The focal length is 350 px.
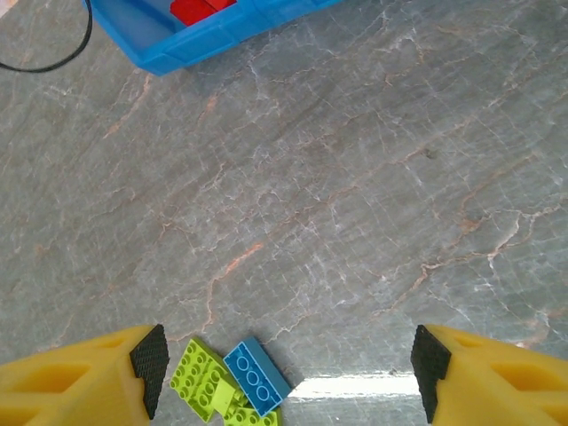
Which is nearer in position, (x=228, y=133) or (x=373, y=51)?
(x=373, y=51)

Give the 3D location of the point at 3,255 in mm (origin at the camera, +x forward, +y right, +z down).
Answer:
(580, -480, 76)

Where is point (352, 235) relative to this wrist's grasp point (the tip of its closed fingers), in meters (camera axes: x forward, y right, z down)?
(0.213, 0.057, -0.013)

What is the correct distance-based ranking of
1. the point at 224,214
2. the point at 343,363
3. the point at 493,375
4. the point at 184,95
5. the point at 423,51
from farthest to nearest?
the point at 184,95, the point at 224,214, the point at 343,363, the point at 423,51, the point at 493,375

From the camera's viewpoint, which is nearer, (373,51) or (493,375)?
(493,375)

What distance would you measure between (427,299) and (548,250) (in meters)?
0.09

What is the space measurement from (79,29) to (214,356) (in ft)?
1.64

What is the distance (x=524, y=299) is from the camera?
24.7cm

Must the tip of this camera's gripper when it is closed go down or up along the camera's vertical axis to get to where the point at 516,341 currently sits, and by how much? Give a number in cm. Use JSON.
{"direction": "down", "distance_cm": 6.0}

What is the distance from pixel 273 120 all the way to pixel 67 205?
13.86 inches

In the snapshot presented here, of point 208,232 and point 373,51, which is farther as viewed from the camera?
point 208,232

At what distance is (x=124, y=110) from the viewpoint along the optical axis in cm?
45.3

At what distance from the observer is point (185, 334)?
1.279ft

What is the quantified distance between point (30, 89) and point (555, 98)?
698mm

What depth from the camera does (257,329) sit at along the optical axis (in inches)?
13.65

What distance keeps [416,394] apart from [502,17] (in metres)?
0.30

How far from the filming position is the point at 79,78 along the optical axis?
0.50 meters

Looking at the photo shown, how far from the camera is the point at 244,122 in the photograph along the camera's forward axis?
364mm

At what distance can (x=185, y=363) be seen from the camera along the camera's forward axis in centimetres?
37.4

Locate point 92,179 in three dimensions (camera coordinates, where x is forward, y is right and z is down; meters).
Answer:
(0.477, -0.270, -0.042)

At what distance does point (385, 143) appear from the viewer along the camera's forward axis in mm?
297

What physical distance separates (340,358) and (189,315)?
17.7 centimetres

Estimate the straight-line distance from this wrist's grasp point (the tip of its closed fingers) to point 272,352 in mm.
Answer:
267

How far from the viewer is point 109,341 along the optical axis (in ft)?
0.26

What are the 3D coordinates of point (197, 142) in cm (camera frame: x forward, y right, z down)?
(39.3, -10.2, -7.7)

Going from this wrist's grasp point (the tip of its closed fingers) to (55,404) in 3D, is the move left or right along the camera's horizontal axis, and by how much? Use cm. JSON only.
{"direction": "left", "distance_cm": 3.8}

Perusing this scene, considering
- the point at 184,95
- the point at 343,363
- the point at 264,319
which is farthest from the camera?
the point at 184,95
